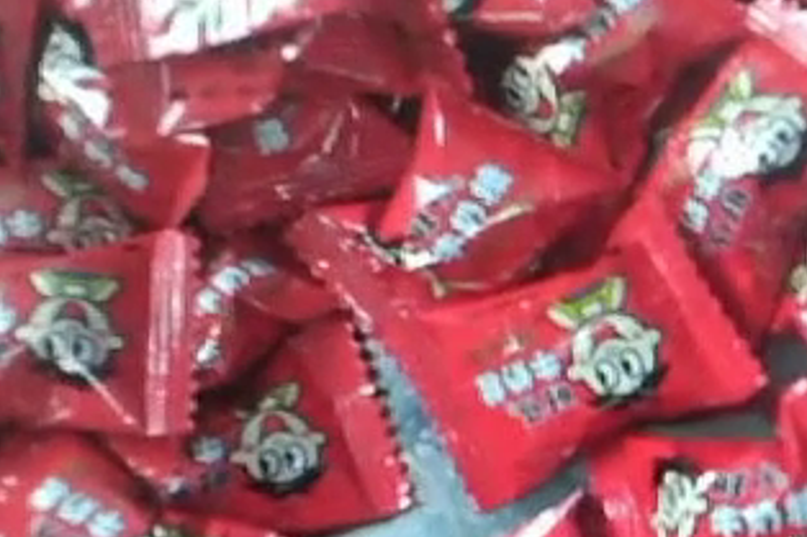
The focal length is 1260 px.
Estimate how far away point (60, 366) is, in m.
0.160
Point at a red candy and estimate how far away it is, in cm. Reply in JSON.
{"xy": [1, 340], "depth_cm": 15.8}
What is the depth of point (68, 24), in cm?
16.9
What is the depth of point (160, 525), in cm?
16.0
